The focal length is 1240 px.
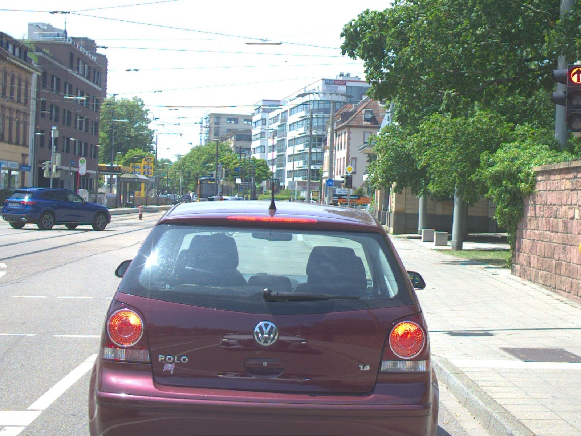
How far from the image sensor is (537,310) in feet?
57.3

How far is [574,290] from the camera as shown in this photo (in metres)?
19.4

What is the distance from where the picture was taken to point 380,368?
5.38 metres

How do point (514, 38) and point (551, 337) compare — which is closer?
point (551, 337)

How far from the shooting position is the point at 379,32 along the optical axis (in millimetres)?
28524

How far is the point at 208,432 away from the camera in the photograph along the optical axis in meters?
5.12

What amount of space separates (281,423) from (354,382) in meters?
0.36

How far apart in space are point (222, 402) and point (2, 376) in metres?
4.94

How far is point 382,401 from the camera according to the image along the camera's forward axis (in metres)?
5.40

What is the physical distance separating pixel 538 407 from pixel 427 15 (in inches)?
741

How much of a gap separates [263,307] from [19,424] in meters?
3.16

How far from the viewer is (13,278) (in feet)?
69.6

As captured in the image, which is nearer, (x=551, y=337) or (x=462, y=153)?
(x=551, y=337)

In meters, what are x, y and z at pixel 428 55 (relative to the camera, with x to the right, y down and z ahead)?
(3.01, -3.52, 27.10)

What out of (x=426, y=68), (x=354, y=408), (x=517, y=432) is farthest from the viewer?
(x=426, y=68)

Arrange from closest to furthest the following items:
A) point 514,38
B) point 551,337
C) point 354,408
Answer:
1. point 354,408
2. point 551,337
3. point 514,38

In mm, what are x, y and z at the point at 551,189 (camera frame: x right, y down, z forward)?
(4458, -488, 21233)

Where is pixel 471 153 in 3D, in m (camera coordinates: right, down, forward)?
(5.73, -2.02, 39.41)

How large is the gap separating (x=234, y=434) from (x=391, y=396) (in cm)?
70

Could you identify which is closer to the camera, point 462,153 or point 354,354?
point 354,354

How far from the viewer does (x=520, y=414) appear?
846 centimetres

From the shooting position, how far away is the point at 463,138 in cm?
3997

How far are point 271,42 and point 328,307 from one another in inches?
2119
